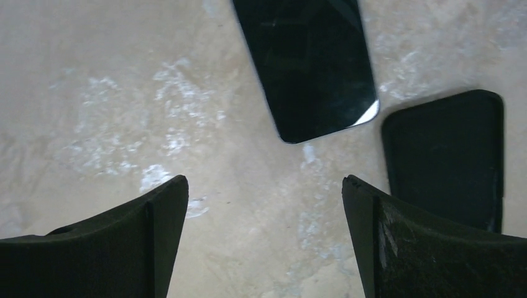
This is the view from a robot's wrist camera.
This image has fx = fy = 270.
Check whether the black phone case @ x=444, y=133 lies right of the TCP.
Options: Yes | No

Yes

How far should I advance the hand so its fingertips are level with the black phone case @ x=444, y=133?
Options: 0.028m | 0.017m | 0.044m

0.044m

